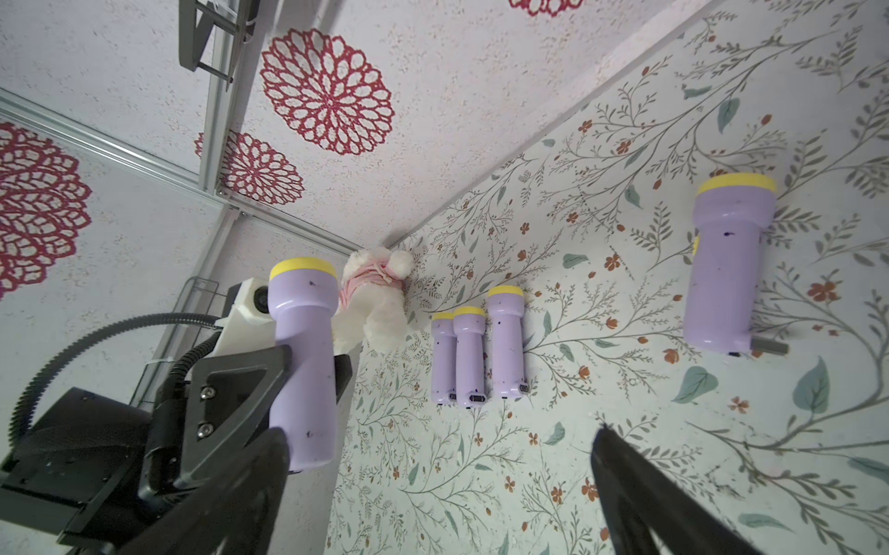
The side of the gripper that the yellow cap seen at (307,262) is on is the left.
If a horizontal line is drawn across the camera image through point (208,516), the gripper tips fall above it.
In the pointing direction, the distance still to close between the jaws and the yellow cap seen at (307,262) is 13.2 centimeters.
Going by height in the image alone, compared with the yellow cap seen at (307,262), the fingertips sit lower.
